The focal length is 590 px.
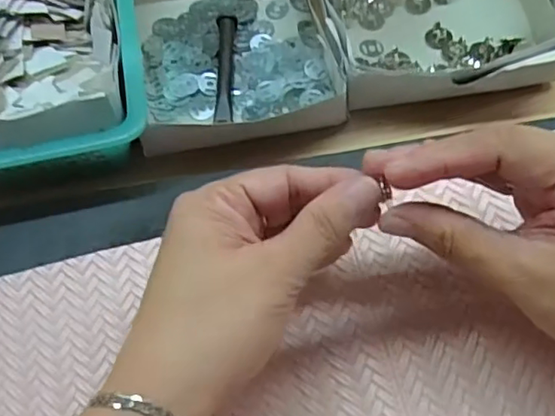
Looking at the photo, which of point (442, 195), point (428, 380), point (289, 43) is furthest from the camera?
point (289, 43)

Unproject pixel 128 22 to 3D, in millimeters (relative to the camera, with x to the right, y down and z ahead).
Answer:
(-85, -106, 339)

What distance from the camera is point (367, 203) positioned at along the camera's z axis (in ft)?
0.773

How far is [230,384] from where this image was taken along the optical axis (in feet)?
0.703

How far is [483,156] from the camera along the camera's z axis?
21.4 centimetres

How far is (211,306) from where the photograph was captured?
0.213 metres

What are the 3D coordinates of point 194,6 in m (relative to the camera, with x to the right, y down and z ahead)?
(-0.058, -0.142, 0.419)

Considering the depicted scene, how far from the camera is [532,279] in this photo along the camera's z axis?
0.734 feet

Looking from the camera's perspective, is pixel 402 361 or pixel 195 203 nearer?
pixel 195 203

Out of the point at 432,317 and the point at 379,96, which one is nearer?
the point at 432,317

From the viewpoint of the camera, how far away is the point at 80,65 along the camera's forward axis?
369 mm

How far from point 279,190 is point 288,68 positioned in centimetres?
16.5

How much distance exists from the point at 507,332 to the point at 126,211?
204mm

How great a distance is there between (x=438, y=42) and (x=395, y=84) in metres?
0.072

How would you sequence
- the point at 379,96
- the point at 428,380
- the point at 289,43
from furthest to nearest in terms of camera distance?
the point at 289,43, the point at 379,96, the point at 428,380

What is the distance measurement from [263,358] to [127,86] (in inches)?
6.82

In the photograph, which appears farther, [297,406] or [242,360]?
[297,406]

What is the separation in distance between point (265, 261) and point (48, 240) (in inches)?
6.03

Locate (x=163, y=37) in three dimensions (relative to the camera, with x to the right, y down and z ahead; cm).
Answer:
(-7.9, -11.7, 40.7)

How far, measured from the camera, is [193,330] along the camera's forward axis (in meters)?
0.210

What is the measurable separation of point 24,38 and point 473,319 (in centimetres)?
30.4

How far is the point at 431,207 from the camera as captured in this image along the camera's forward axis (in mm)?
235

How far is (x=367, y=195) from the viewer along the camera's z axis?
0.235m
